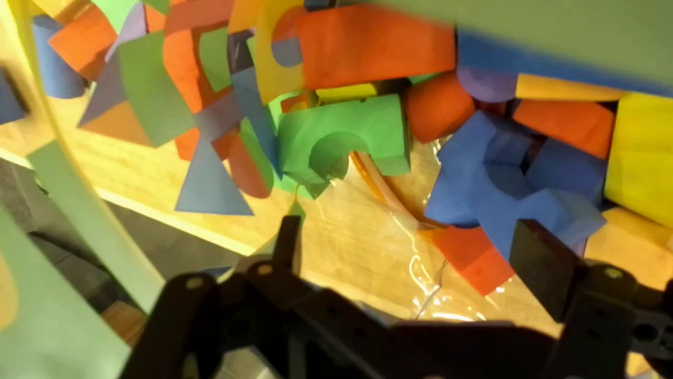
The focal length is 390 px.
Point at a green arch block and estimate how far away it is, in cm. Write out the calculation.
Pixel: (380, 123)
Opposite edges: (278, 159), (408, 133)
Apparent size = √((408 − 278)² + (159 − 133)²) = 133 px
True size ≈ 7.9 cm
Depth = focal length × true size / apparent size = 390 × 7.9 / 133 = 23.2 cm
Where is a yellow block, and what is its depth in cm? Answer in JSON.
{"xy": [642, 152], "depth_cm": 16.2}
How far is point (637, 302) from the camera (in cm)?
11.0
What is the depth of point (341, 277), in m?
0.40
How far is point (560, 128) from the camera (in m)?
0.18
